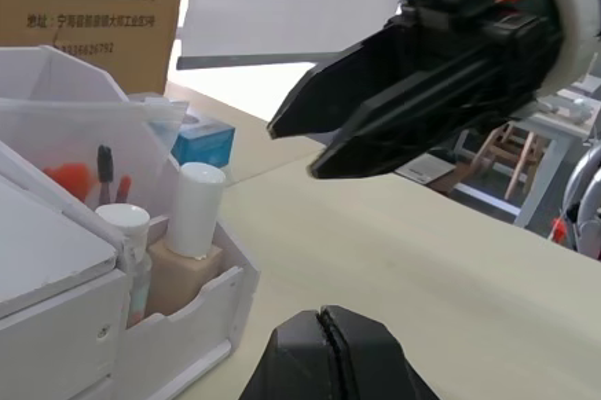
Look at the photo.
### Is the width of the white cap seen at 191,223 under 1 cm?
No

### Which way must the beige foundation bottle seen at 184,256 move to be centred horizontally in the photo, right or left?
right

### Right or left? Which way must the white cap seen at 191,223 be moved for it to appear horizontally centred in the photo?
right

